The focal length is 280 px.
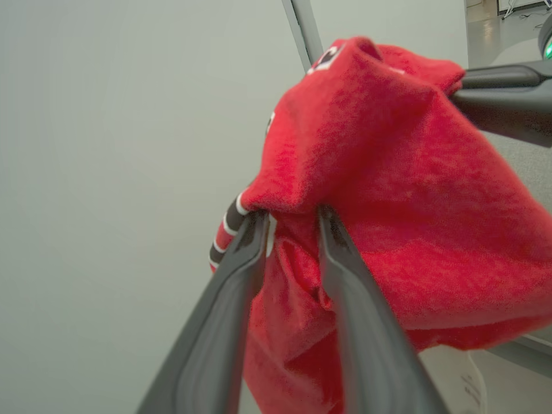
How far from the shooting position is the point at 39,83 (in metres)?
0.364

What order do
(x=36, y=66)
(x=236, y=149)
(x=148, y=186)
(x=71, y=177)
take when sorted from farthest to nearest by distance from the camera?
(x=236, y=149), (x=148, y=186), (x=71, y=177), (x=36, y=66)

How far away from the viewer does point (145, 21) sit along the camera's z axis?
0.421 metres

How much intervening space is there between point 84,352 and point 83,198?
0.882ft

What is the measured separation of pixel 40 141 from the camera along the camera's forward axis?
0.382 m

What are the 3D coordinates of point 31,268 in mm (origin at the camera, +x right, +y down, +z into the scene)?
(-362, 92, 414)

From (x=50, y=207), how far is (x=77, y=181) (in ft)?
0.173

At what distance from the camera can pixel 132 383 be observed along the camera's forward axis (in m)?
0.543

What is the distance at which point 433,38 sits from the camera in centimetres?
92.0

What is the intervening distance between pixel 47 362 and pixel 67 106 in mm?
407

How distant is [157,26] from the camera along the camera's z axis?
0.433m

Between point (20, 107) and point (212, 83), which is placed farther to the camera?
point (212, 83)

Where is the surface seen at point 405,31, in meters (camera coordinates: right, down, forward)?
(0.404, -0.547, 0.823)

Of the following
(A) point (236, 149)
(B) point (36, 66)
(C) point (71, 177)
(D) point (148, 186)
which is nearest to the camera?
(B) point (36, 66)

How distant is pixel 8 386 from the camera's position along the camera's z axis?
42.2 cm

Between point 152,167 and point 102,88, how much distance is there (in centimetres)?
13.8

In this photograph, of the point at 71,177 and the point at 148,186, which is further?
the point at 148,186

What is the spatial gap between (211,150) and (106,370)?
44.7cm

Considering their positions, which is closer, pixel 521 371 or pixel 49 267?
pixel 49 267

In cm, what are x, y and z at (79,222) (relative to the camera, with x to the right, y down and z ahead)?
(-30.7, 2.5, 43.8)

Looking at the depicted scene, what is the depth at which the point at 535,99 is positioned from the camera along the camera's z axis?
0.424 feet

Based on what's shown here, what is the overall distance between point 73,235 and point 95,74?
0.809 ft

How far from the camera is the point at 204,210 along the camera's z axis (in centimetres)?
56.3
